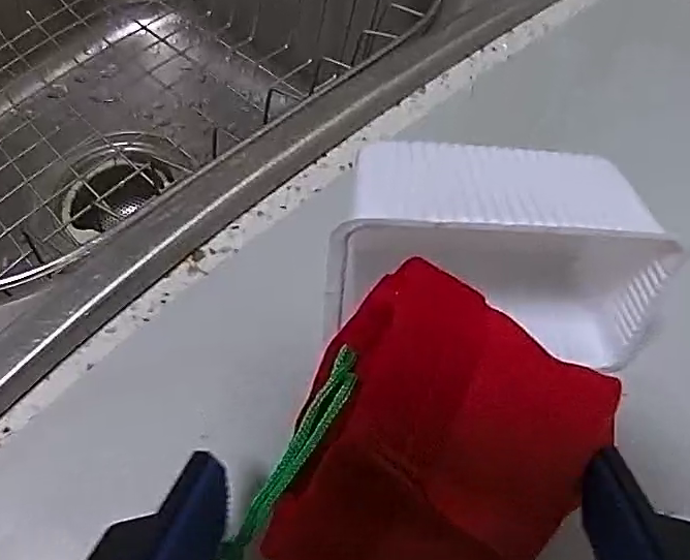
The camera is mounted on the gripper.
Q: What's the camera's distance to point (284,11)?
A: 14.4 inches
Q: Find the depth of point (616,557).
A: 3.4 inches
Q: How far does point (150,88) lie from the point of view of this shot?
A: 16.7 inches
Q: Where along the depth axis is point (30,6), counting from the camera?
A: 15.5 inches
